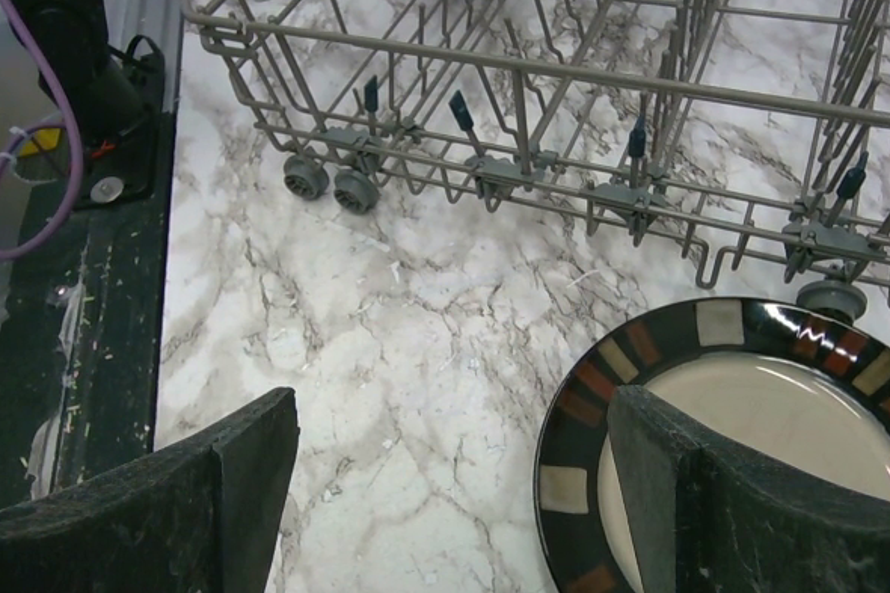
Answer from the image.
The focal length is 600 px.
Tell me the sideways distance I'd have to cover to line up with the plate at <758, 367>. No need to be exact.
right 7 in

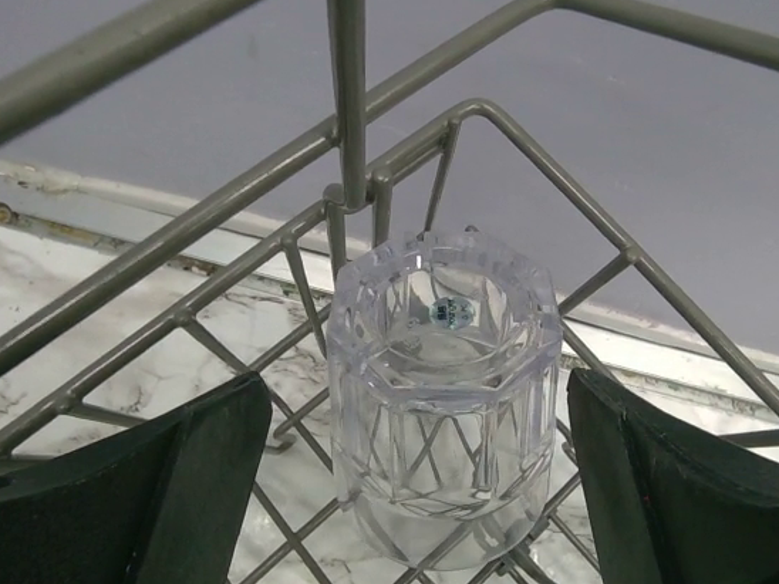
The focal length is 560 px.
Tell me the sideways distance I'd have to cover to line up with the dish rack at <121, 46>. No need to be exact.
left 1 in

